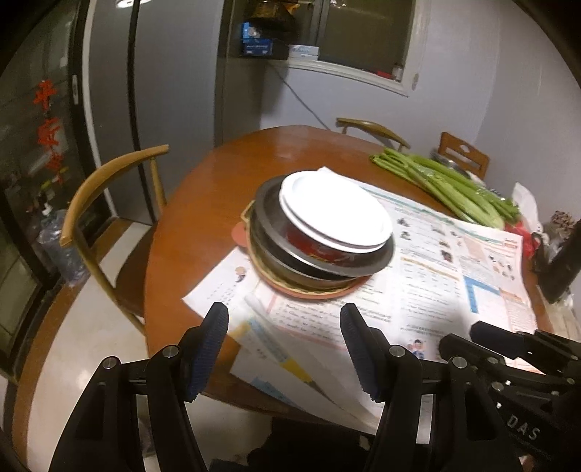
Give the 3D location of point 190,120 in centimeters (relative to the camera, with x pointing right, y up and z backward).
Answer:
(-40.5, 54.3, -77.4)

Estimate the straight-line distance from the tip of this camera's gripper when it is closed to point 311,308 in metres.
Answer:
0.093

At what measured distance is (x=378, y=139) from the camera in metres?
1.284

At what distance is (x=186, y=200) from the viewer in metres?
0.316

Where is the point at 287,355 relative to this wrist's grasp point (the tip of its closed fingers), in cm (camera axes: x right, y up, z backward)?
(0.1, -5.0, -3.2)

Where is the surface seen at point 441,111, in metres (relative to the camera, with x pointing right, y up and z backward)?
(1.032, 0.916, -1.020)

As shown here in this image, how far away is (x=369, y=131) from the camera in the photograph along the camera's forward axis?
123.3 centimetres

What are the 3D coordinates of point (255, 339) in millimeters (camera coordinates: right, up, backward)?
(-25, -74, -170)

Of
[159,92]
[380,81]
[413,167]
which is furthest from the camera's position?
[380,81]

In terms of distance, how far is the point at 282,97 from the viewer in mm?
1216

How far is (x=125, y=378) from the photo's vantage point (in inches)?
2.28

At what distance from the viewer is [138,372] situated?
0.207 ft

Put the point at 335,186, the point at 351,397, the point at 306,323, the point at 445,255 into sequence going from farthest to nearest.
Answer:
the point at 445,255
the point at 335,186
the point at 306,323
the point at 351,397

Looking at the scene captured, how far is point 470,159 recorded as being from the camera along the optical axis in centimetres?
103.5

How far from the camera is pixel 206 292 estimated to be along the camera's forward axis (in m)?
0.212

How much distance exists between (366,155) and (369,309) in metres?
0.518

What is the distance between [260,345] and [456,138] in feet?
5.008

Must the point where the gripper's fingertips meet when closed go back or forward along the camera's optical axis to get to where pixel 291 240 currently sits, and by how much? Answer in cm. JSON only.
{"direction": "forward", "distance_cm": 4.8}

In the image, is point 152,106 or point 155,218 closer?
point 152,106

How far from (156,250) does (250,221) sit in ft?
0.428

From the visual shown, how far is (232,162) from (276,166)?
9.0cm

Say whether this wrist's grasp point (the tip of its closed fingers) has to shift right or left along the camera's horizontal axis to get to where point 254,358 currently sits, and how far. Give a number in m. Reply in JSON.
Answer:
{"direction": "left", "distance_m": 0.025}

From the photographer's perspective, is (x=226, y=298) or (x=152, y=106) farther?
(x=152, y=106)

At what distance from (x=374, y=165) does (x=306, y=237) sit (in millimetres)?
476

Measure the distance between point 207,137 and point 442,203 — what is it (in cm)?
88.4

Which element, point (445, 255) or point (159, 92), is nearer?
point (445, 255)

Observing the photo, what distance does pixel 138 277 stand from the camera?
1.767 ft
